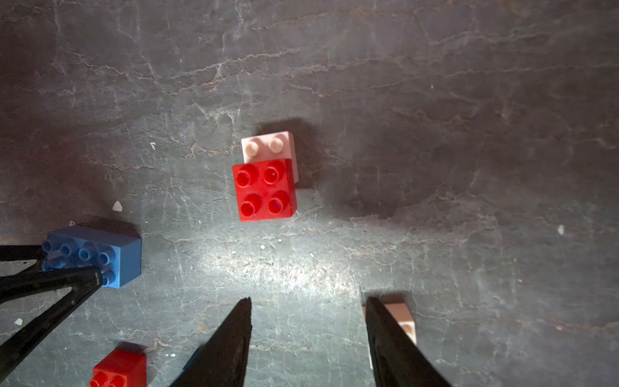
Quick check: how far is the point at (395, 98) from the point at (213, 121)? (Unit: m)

0.130 m

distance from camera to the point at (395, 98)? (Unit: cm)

14.7 cm

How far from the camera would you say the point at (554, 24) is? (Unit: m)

0.131 m

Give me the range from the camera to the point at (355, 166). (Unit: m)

0.155 m

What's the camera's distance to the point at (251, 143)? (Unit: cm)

13.9 cm

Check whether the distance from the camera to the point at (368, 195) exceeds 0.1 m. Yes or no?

yes

